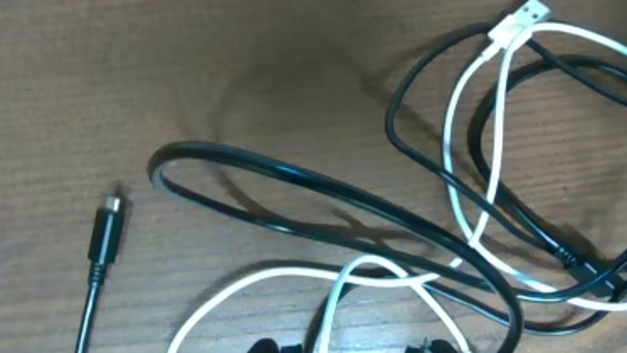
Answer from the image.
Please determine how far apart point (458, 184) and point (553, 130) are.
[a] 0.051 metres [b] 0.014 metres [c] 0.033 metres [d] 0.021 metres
[a] 0.051 metres
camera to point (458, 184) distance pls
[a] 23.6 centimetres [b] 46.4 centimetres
[a] 23.6 centimetres
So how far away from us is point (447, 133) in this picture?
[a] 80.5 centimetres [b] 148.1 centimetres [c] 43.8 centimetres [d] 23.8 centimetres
[d] 23.8 centimetres
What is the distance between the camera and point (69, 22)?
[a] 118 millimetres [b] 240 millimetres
[b] 240 millimetres
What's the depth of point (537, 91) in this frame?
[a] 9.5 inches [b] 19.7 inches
[a] 9.5 inches
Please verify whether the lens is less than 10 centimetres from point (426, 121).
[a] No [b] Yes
[a] No
